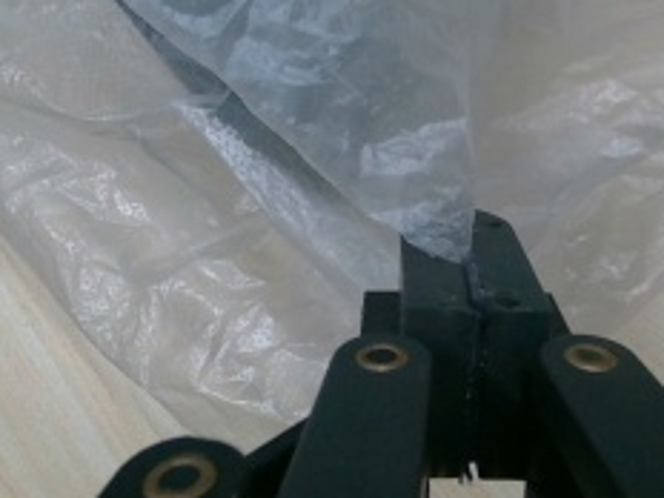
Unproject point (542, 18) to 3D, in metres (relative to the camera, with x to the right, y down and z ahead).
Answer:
(0.062, -0.068, 0.175)

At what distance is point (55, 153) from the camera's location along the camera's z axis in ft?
0.628

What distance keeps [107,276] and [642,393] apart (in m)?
0.152

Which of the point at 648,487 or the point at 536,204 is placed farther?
the point at 536,204

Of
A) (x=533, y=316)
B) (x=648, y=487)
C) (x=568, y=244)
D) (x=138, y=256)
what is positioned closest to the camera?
(x=648, y=487)

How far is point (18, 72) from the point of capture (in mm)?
196

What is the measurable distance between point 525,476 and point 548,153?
0.364ft

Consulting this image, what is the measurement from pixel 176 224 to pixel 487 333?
12.4cm

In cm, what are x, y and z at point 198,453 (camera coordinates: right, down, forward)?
(-1.3, 2.0, 6.3)

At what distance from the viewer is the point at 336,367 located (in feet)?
0.234

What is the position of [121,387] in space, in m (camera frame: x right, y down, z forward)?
(-0.057, 0.038, 0.179)

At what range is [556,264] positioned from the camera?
160 millimetres

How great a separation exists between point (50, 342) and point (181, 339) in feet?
0.138

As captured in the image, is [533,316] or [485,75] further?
[485,75]

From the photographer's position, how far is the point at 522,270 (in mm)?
84

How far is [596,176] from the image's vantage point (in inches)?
6.40

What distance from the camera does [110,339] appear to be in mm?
178

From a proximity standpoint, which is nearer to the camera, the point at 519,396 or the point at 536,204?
the point at 519,396

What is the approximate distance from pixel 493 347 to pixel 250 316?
0.104 m

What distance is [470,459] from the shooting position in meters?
0.080

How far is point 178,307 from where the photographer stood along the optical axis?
0.175 metres

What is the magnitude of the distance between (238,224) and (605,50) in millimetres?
117

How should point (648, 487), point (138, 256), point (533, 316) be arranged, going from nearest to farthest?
point (648, 487)
point (533, 316)
point (138, 256)
